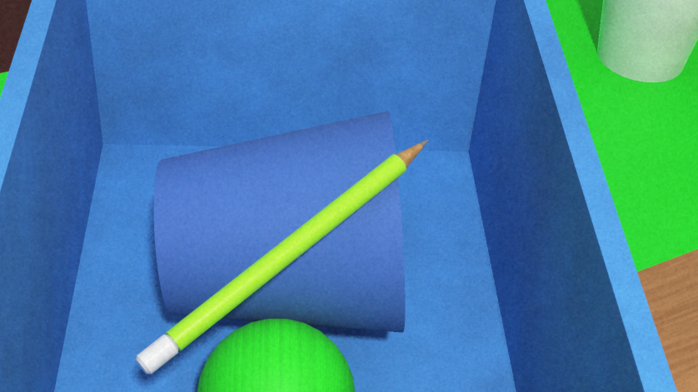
The distance separating the cup @ (265, 205) and the pen @ (274, 260) is roughly 3.4 centimetres.
The pen @ (274, 260) sits 34.3 centimetres from the camera.
Measured from the camera, the cup @ (265, 205) is 37.2 centimetres away.
The depth at the spot at (177, 261) is 37.6 centimetres.
The spot at (556, 17) lies at roughly 64.6 centimetres from the camera.
